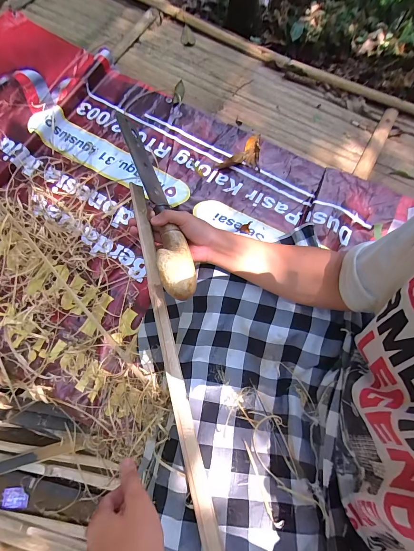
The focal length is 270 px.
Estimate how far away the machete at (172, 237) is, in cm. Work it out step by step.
Endpoints: (124, 114), (175, 299)
Physical span ≈ 30.1 cm
Span in pixels = sqrt((175 - 124)^2 + (299 - 114)^2) = 192 px
Depth = focal length * physical span / span in pixels = 270 * 30.1 / 192 = 42.3 cm
